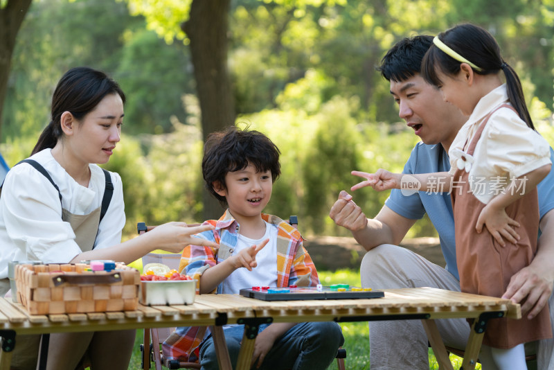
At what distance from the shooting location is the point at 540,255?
5.37 meters

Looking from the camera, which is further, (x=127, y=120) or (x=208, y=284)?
(x=127, y=120)

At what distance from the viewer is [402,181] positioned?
19.3ft

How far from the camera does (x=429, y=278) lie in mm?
6470

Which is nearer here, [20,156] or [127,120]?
[20,156]

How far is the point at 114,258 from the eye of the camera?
5.32 m

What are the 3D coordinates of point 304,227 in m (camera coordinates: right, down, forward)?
(0.49, 0.76, 24.77)

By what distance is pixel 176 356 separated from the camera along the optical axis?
5891 mm

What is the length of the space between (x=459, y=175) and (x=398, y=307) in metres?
1.14

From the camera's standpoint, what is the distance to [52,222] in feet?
18.4

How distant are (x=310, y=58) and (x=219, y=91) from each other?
34.8 meters

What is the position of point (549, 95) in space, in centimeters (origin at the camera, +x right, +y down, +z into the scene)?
(800, -261, 4075)

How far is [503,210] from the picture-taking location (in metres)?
5.14

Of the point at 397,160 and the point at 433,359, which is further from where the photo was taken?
the point at 397,160

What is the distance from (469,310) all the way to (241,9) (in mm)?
49822

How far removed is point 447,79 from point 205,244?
137cm

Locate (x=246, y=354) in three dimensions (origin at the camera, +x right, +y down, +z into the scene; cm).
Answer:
(-10, 57, 464)

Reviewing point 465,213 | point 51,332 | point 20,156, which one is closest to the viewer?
point 51,332

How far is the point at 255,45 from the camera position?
52189 millimetres

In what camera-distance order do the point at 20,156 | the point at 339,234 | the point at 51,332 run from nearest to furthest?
the point at 51,332, the point at 339,234, the point at 20,156

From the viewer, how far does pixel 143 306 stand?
4415 millimetres

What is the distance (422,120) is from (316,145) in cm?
1753

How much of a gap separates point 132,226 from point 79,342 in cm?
2391
